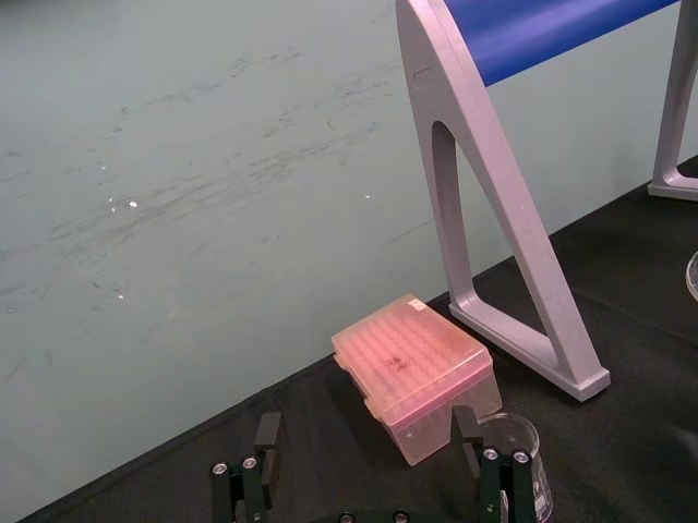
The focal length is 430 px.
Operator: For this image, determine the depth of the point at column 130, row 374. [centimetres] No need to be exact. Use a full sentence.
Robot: The z-distance from the camera to the point at column 130, row 374 is 67 cm.
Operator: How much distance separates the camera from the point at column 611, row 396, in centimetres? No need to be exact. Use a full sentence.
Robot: In this image, the depth of the point at column 611, row 396 is roughly 26 cm.
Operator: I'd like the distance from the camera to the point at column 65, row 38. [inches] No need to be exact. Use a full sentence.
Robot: The point at column 65, row 38 is at a depth of 21 in.
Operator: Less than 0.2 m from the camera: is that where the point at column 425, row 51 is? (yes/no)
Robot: no
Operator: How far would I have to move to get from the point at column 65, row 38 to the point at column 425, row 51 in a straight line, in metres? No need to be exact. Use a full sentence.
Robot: distance from the point at column 65, row 38 to the point at column 425, row 51 is roughly 0.50 m
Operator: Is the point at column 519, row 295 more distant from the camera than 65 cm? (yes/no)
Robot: no
